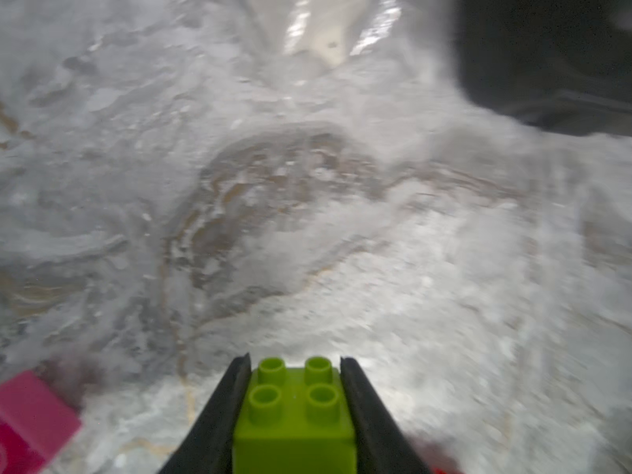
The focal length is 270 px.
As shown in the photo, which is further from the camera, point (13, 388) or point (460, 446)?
point (460, 446)

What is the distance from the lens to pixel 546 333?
0.573 ft

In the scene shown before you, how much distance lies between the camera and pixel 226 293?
0.416ft

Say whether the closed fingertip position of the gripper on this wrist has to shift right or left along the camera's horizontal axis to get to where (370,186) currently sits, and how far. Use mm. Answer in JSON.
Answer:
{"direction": "right", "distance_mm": 37}

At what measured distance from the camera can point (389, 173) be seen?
0.498 feet

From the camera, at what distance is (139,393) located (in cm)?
11.6

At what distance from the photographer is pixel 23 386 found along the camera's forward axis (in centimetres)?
9.5

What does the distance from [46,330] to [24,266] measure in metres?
0.027

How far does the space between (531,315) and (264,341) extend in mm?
160

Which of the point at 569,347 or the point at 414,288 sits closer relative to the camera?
the point at 414,288

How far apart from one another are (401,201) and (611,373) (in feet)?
0.566

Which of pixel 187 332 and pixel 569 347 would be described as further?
pixel 569 347

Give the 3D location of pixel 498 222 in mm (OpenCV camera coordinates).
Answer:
(110, -8, 169)

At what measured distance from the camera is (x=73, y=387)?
109 millimetres

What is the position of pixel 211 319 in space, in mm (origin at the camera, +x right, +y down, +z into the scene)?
(-50, 37, 125)

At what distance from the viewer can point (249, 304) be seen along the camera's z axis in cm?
13.0

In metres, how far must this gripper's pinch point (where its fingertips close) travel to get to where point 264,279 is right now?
0.048

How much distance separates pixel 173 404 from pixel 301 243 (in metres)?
0.091

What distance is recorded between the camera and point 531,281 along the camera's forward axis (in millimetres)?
174

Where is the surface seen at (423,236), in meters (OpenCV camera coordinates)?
(0.060, -0.001, 0.156)

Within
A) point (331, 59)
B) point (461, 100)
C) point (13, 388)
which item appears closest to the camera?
point (13, 388)

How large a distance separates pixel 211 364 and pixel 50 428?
59mm

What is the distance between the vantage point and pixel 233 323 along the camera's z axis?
0.417ft

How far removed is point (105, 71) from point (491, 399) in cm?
26.0

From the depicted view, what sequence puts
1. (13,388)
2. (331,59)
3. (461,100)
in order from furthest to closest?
(461,100) > (331,59) > (13,388)

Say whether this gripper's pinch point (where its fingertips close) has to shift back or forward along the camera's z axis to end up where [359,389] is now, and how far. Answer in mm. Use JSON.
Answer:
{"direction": "back", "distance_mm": 18}

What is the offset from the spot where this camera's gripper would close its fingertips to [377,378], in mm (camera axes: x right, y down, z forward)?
(39, 23, 48)
